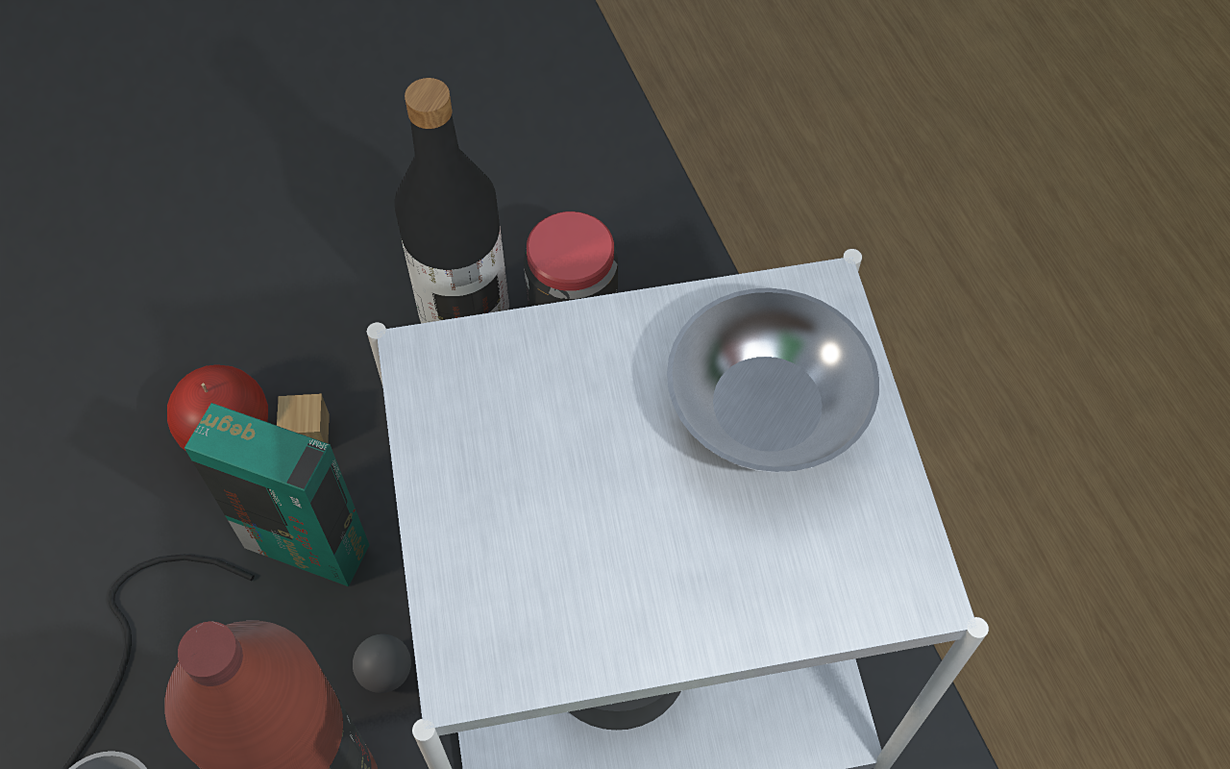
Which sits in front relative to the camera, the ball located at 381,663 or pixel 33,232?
The ball located at 381,663
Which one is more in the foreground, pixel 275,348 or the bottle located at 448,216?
The bottle located at 448,216
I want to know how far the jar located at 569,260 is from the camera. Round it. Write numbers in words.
Forty-two inches
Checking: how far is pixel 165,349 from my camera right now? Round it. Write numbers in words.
Forty-five inches
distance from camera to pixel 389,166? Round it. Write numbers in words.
Forty-nine inches
